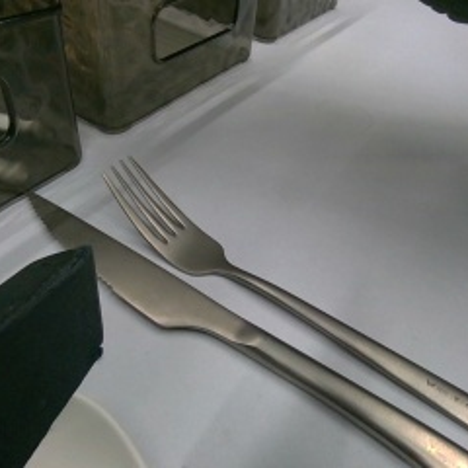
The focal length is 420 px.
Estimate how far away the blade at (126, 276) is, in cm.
17.7
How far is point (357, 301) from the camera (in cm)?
18.8
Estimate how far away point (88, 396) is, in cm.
14.2
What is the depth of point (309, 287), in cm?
19.0
